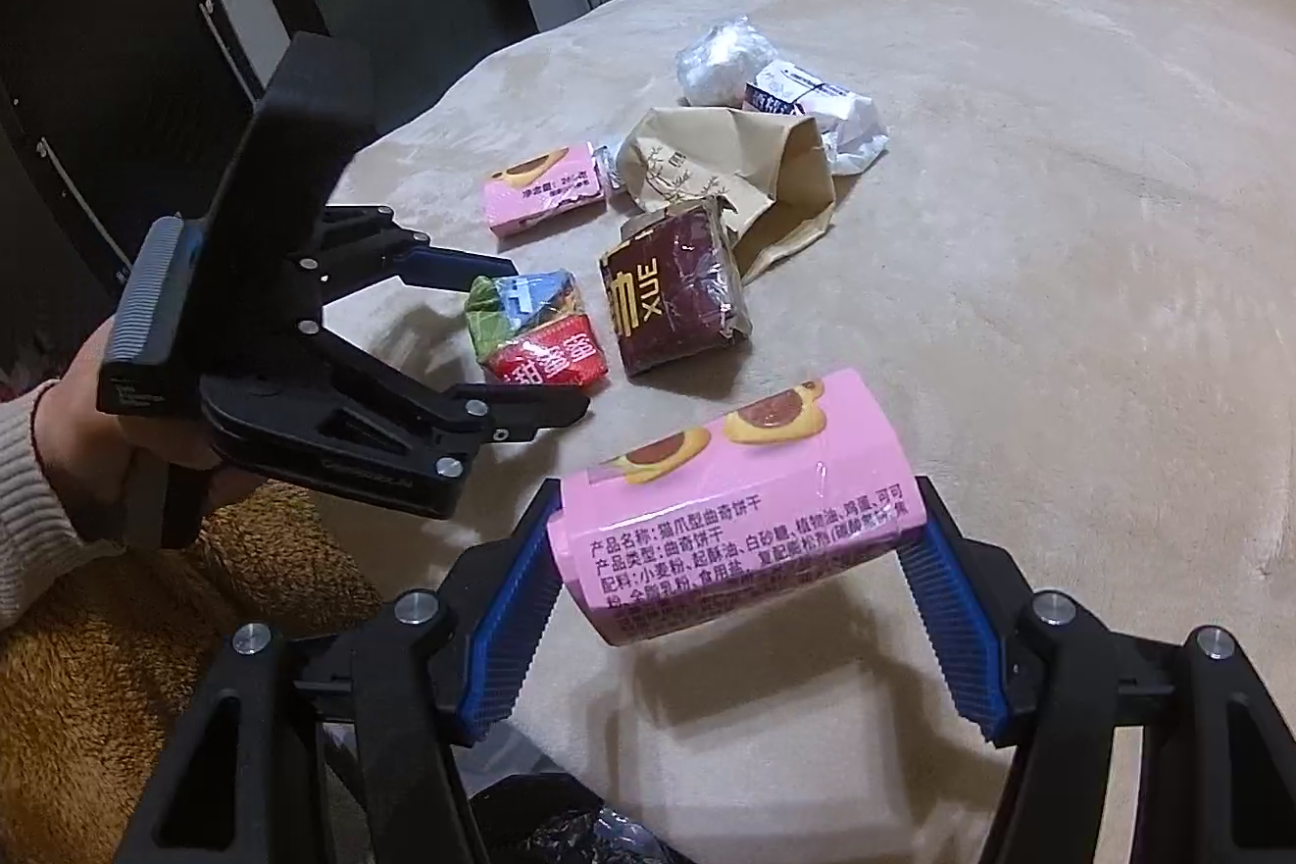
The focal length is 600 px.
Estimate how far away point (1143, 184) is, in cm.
23.3
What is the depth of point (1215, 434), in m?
0.153
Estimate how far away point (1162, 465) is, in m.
0.154
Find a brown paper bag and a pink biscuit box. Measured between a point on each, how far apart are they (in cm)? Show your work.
Brown paper bag: at (763, 162), depth: about 23.6 cm
Pink biscuit box: at (768, 498), depth: about 9.9 cm
Offset across the image: about 9.9 cm
Depth offset = 23.6 - 9.9 = 13.7 cm
Straight-line distance = sqrt(offset across the image^2 + depth offset^2) = sqrt(9.9^2 + 13.7^2) = 16.9 cm
